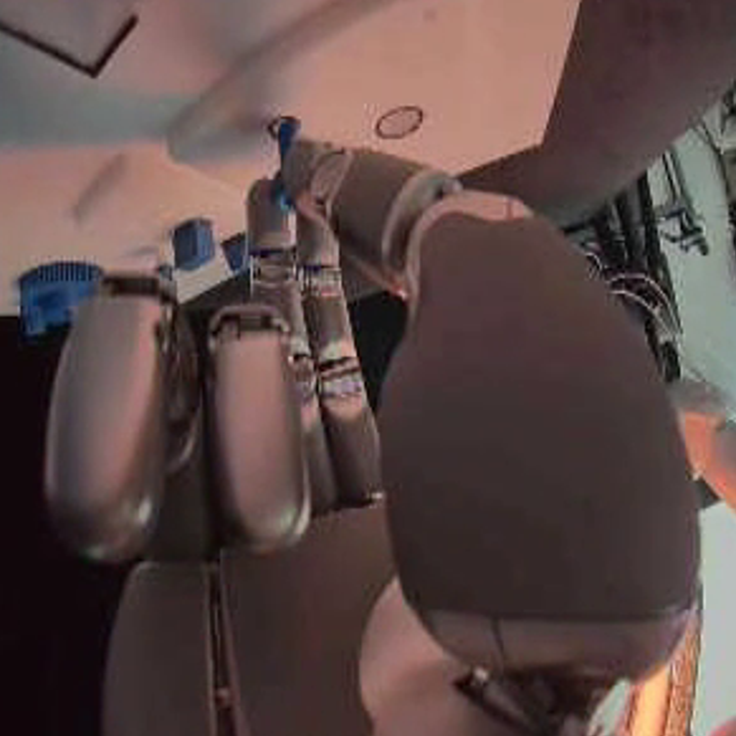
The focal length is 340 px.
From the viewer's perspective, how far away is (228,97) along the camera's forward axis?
0.093 metres

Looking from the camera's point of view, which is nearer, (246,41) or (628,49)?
(246,41)

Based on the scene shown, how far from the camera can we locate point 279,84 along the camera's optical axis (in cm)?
9.4

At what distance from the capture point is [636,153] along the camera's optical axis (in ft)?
0.843

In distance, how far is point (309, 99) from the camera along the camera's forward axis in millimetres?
106

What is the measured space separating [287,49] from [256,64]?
0.011 m

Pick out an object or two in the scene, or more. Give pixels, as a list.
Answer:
- board (99, 31)

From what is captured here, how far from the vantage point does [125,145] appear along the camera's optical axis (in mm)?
97

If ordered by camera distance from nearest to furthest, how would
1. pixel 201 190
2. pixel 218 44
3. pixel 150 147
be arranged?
pixel 218 44, pixel 150 147, pixel 201 190

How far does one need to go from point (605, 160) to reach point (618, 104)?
0.120 m

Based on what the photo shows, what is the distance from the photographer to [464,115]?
14.2cm

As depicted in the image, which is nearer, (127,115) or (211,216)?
(127,115)

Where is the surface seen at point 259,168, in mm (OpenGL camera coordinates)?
(-50, 70, -139)

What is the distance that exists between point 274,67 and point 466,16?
0.212 feet

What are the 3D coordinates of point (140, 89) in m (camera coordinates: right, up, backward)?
(-0.073, 0.065, -0.078)

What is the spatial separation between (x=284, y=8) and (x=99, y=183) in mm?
98

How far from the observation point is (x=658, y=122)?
0.640ft

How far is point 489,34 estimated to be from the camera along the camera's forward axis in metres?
0.093
